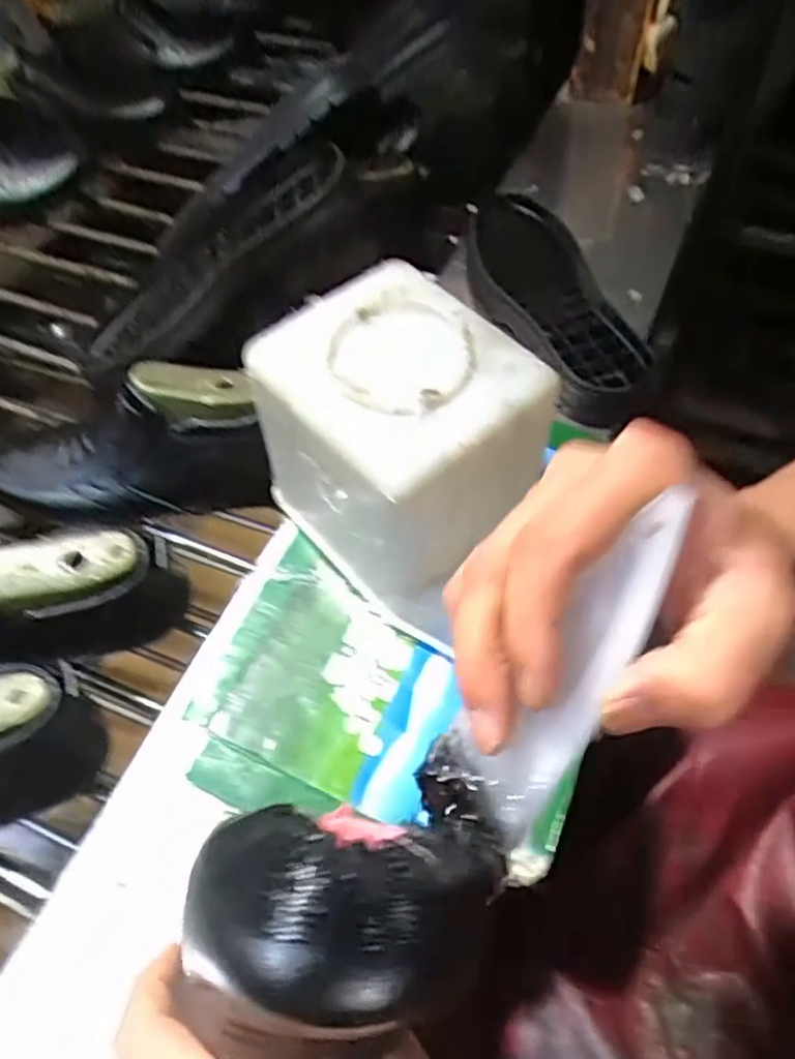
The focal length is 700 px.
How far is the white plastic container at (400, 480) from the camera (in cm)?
45.4
